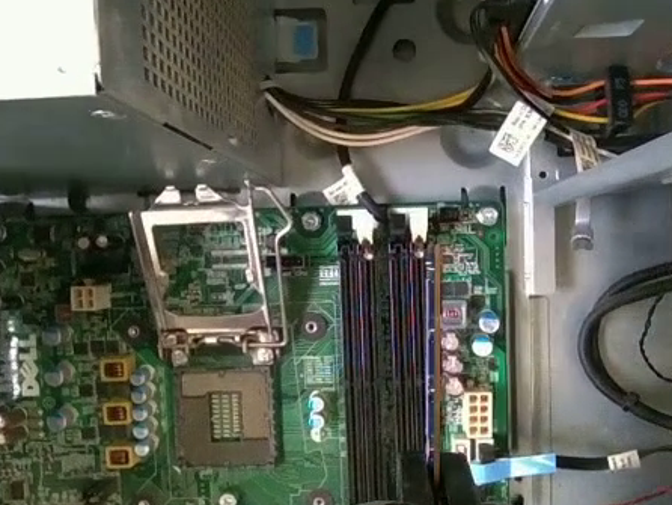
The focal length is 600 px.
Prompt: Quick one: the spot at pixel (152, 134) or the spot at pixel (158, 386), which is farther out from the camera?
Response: the spot at pixel (158, 386)

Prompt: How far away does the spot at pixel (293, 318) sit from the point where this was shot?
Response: 24.8 centimetres

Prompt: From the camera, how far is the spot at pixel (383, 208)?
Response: 24.0 centimetres

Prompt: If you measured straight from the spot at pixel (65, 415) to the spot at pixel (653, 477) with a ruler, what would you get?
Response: 25.2 centimetres

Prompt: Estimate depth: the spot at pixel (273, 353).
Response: 24.8 centimetres

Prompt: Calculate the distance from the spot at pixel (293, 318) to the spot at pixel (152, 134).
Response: 12.1 centimetres

